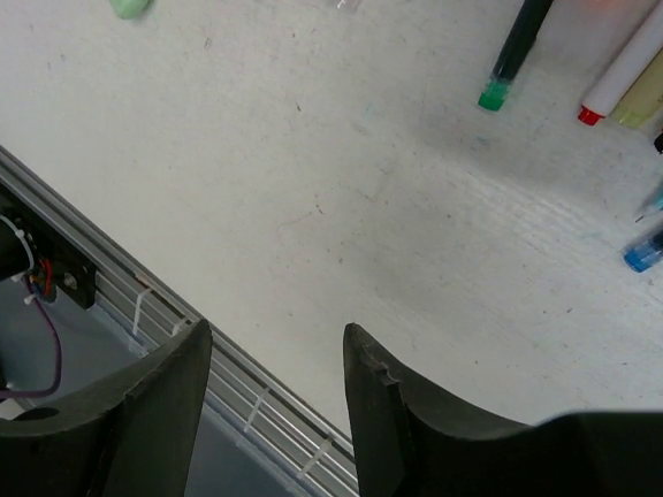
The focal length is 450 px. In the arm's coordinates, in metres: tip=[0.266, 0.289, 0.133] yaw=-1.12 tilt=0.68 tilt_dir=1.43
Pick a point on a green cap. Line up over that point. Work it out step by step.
Green cap: at (493, 98)
Where the gripper would land: (409, 219)
Offset right in the image ≈ 0.031 m
Offset up in the image ≈ 0.064 m
Image right, in the arm's axes = (cos(yaw), sin(yaw)) = (cos(-1.12), sin(-1.12)) = (0.436, -0.900)
Image up, in the arm's axes = (-sin(yaw), cos(yaw)) = (0.900, 0.436)
Move = offset right × image right + offset up × image up = 0.031 × (0.436, -0.900) + 0.064 × (0.900, 0.436) = (0.071, 0.000) m
Goal = tip + move = (0.266, 0.289) + (0.071, 0.000) = (0.337, 0.289) m
Distance to move = √(0.071² + 0.000²) = 0.071 m
Lined up before the move (within 0.02 m)? 0.071 ≥ 0.02, so no
